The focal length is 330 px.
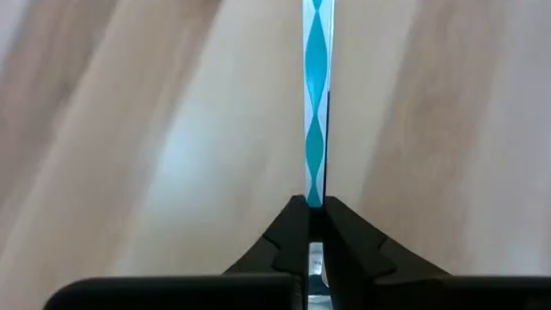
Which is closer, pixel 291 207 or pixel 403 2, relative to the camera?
pixel 291 207

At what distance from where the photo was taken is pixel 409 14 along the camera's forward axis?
156 millimetres

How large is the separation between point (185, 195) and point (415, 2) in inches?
5.60

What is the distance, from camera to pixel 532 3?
161mm

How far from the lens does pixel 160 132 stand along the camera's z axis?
0.142m

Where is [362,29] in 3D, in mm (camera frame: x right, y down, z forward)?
(42, -60, 153)

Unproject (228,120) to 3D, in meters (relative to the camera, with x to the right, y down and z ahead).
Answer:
(-0.021, -0.015, 0.144)

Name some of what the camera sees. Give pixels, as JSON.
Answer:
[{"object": "teal-handled spoon", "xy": [316, 82]}]

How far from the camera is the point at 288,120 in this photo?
0.146 m

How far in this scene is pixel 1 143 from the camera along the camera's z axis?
0.137 metres

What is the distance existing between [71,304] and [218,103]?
0.115 m

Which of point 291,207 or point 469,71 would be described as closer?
point 291,207

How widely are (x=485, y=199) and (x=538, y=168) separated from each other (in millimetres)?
32

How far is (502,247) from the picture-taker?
0.471ft

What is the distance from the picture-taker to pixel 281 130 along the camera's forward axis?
0.145 m

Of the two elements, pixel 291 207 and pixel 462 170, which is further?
pixel 462 170

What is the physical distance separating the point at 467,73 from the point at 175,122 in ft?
0.456

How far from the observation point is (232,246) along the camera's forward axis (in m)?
0.137
